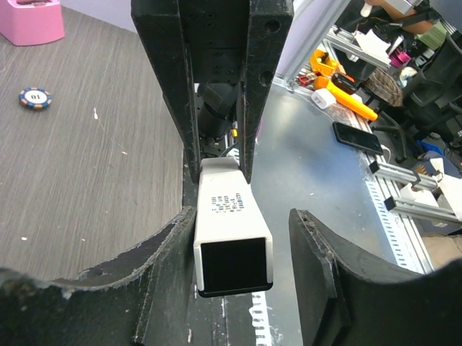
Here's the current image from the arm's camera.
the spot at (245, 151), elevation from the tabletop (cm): 28
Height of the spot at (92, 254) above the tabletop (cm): 0
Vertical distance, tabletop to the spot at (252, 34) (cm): 35
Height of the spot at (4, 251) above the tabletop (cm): 0
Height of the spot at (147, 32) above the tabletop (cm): 33
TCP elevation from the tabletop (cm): 31
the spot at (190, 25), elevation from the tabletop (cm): 33
